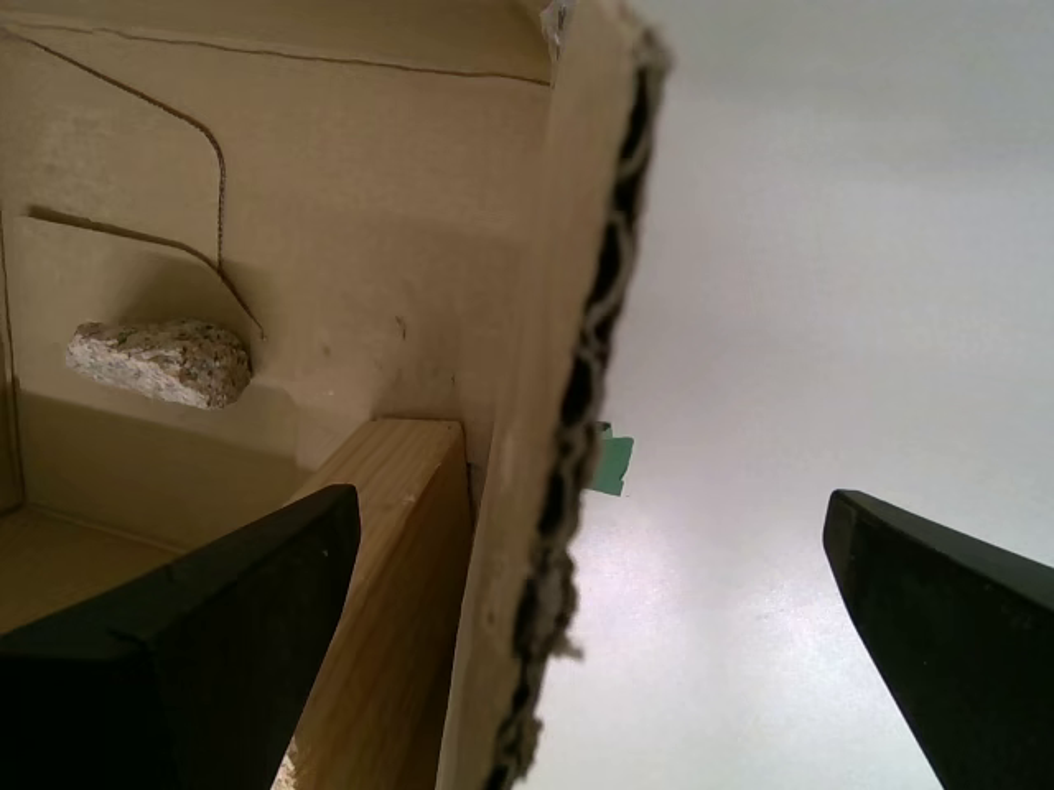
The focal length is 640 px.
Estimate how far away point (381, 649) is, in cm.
14.7
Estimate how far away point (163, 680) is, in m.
0.061
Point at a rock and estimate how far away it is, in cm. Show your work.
Position in the image: (191, 362)
Endpoints: (152, 396), (167, 324)
Apparent size = sqrt((167 - 152)^2 + (396 - 324)^2) = 74 px
Real size: about 2.4 cm
Distance from the camera = focal length * real size / apparent size = 640 * 2.4 / 74 = 20.8 cm
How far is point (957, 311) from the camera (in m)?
0.189
